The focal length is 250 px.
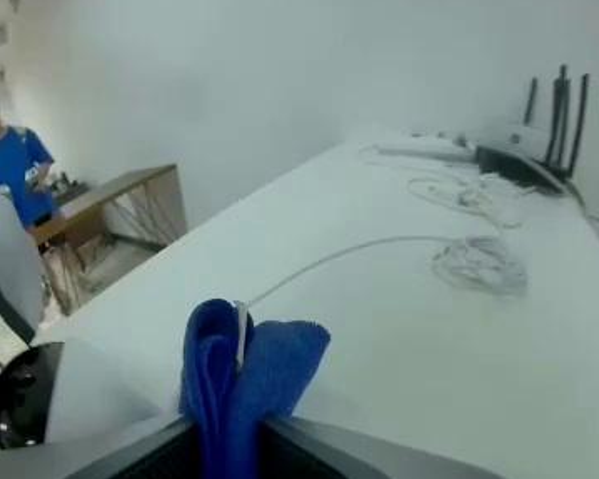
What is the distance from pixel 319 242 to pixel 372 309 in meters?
0.13

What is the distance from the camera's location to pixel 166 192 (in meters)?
1.40

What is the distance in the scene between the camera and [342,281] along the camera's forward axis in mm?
258

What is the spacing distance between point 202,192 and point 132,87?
2.311ft

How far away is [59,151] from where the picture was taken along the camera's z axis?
1815 millimetres

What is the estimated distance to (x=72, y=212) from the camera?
89.4 cm

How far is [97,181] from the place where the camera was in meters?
1.70

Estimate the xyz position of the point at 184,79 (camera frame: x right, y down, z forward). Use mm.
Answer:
(-453, -720, 966)

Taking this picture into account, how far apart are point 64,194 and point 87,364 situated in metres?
2.38

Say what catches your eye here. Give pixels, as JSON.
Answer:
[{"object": "glossy black disc", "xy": [19, 398]}]

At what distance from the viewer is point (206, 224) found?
420 millimetres

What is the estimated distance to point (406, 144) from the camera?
64.4 centimetres

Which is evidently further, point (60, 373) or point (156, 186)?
point (156, 186)

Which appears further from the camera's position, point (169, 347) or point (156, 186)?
point (156, 186)

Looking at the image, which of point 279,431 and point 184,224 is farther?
point 184,224

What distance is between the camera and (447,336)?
18.9 cm

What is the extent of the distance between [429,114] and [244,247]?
67.0 cm

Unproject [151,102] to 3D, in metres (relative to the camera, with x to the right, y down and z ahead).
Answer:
(-0.702, -0.736, 1.101)
